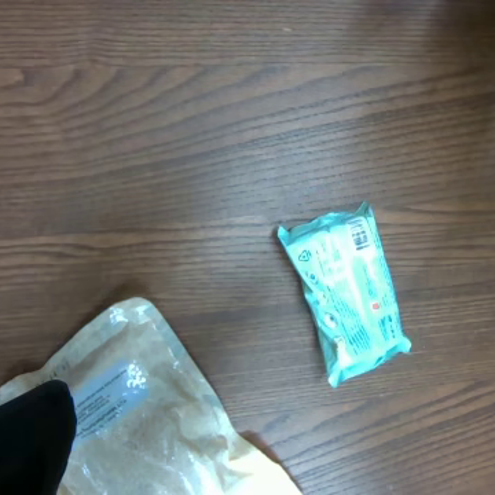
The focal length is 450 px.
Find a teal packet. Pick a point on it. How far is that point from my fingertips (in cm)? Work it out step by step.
Where the fingertips would meet: pixel (296, 406), depth ~ 9.5 cm
Teal packet: pixel (333, 245), depth ~ 34.5 cm
Forward = object depth - fingertip depth = 34.5 - 9.5 = 25.0 cm
Right of the fingertips ~ 2.6 cm
Down from the fingertips ~ -3.6 cm
Distance = sqrt(forward**2 + right**2 + down**2) = sqrt(25.0**2 + 2.6**2 + (-3.6)**2) = 25.4 cm
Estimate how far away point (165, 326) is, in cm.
33.5
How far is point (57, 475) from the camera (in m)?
0.089
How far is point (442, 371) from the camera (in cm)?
39.6
